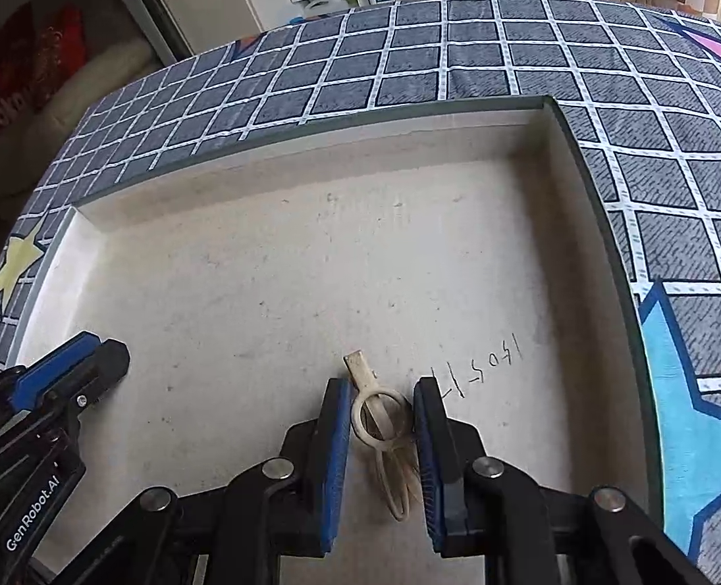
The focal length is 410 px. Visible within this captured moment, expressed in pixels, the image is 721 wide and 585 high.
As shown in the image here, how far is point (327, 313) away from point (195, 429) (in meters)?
0.072

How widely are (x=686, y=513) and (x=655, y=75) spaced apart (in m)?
0.248

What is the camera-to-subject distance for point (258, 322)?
16.4 cm

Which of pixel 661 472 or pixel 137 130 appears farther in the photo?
pixel 137 130

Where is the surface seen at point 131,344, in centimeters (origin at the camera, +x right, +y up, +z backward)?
(-11.7, -2.6, -18.2)

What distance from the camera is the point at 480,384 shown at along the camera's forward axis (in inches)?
5.01

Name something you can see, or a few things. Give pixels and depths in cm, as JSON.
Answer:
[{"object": "tray", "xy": [588, 210], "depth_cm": 11.9}]

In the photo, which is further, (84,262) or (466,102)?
(84,262)

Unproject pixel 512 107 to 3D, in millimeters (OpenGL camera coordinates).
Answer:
(63, 78, -150)

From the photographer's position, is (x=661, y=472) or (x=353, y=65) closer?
(x=661, y=472)

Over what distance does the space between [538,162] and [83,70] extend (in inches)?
49.51

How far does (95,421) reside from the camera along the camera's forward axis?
6.52 inches

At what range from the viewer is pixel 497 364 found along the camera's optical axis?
0.423 ft

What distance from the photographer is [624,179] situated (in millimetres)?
151

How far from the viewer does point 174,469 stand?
0.142 metres

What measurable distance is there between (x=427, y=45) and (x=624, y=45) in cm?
14.6

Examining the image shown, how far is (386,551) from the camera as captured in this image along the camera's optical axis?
10.9 cm

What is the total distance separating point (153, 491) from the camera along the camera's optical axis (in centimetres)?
6.5
